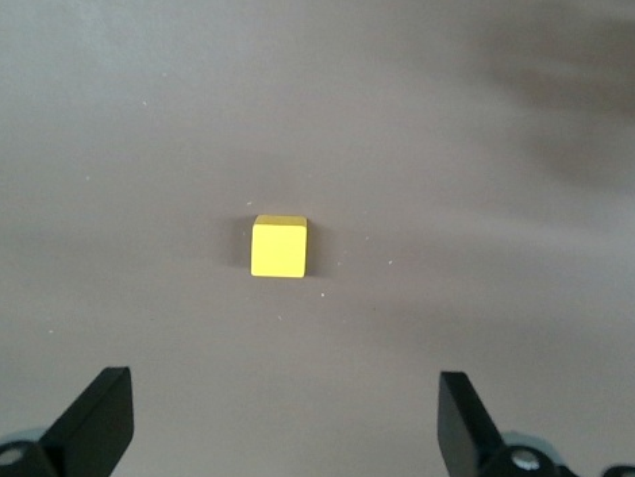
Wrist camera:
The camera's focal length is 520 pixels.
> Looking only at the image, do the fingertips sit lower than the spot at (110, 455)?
no
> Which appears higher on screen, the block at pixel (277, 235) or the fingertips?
the block at pixel (277, 235)
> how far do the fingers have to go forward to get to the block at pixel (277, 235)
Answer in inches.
12.5 inches
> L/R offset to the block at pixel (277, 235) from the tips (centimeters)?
left by 3.0 centimeters
